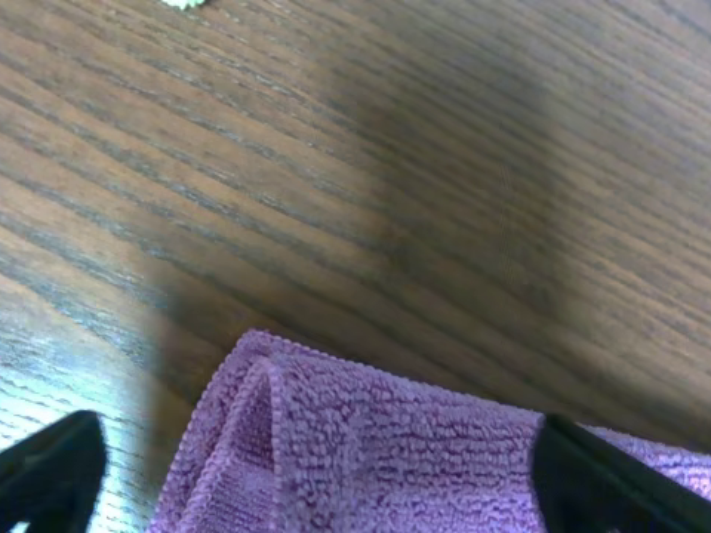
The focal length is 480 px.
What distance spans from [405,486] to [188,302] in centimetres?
7.6

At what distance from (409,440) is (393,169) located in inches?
3.21

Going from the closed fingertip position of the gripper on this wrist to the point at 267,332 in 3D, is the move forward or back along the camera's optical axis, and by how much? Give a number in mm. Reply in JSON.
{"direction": "forward", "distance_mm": 44}

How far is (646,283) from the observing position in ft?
0.577

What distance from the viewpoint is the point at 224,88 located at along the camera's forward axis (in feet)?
0.469

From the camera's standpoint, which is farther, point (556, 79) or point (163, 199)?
point (556, 79)

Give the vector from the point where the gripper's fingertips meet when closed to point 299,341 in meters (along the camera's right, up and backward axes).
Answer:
(-0.007, 0.012, -0.046)

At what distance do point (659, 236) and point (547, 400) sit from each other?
0.241 feet

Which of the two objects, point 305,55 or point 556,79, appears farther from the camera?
point 556,79

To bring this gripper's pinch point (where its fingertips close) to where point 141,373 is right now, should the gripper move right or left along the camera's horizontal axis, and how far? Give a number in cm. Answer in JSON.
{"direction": "left", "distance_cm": 5.0}

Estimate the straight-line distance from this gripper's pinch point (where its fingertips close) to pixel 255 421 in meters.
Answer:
0.031

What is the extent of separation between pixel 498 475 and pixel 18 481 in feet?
0.359

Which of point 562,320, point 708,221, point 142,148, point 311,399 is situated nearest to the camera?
point 311,399

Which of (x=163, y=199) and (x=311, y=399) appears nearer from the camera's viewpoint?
(x=311, y=399)

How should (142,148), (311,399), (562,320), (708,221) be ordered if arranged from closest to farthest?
1. (311,399)
2. (142,148)
3. (562,320)
4. (708,221)

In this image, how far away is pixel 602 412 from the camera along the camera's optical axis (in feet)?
0.543

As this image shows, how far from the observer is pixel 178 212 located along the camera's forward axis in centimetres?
13.6

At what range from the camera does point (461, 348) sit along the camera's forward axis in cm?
15.4

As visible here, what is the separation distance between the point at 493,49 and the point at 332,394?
0.130m

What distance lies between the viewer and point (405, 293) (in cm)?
15.1

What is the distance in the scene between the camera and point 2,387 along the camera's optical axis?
11.8 centimetres

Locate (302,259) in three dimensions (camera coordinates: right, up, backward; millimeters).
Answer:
(-16, 2, -144)

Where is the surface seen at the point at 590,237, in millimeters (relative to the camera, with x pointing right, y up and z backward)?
(80, 10, -172)

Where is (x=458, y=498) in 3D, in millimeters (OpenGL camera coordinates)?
(27, -61, -128)

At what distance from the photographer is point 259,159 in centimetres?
14.4

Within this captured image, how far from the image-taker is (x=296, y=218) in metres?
0.145
